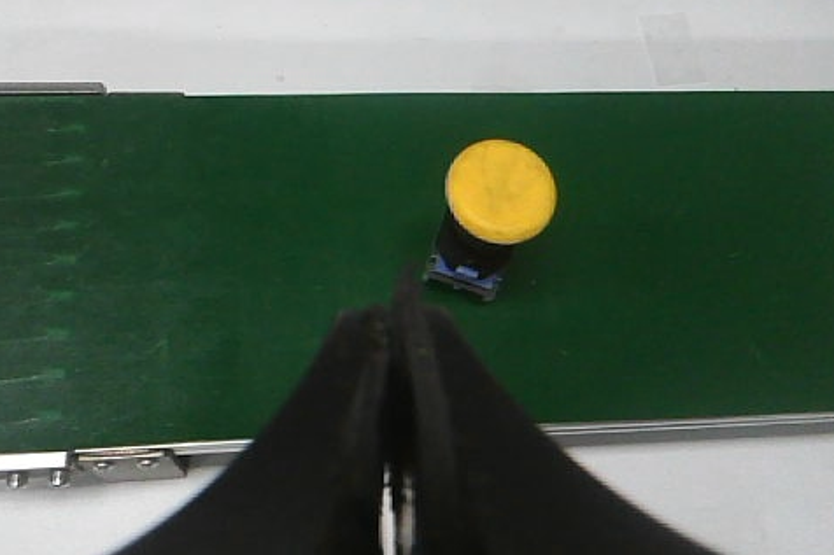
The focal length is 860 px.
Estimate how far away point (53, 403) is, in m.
0.319
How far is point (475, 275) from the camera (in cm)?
33.9
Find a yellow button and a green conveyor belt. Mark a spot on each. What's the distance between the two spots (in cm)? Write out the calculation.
Yellow button: pixel (498, 182), depth ≈ 30.2 cm
Green conveyor belt: pixel (125, 268), depth ≈ 34.4 cm
Difference across the image ≈ 14.8 cm
Depth difference = 34.4 − 30.2 = 4.2 cm
Straight-line distance = √(difference across the image² + depth difference²) = √(14.8² + 4.2²) = 15.4 cm
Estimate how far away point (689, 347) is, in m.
0.351
